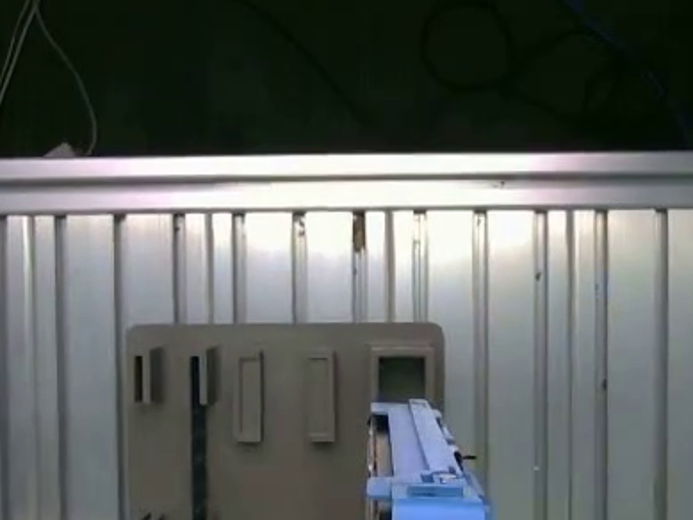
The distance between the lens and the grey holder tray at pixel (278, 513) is forty-six centimetres.
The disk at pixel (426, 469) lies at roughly sixteen centimetres from the camera.
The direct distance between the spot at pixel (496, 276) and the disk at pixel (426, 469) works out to thirty-two centimetres.
